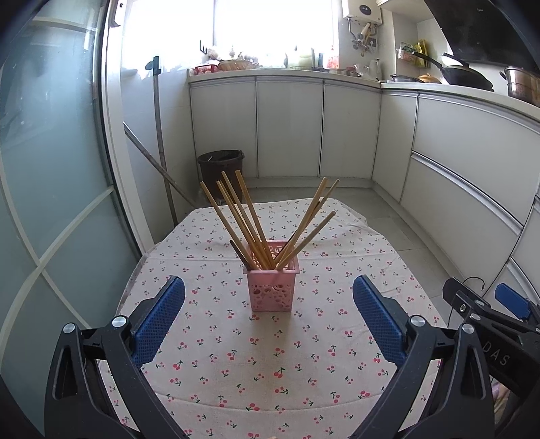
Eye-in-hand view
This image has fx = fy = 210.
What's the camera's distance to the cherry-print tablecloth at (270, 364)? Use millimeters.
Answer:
Depth: 249 mm.
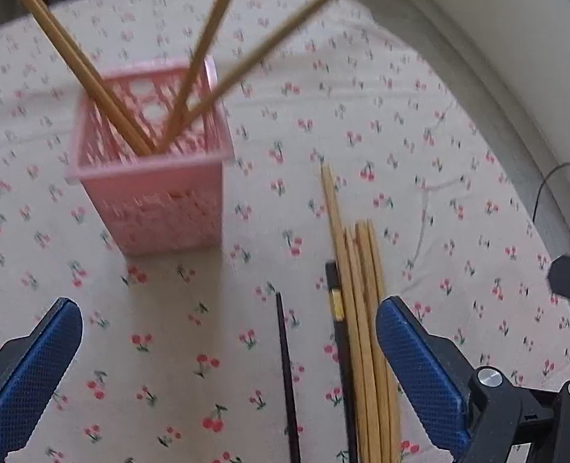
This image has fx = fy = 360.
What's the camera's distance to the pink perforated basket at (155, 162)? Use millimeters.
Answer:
Depth: 149 mm.
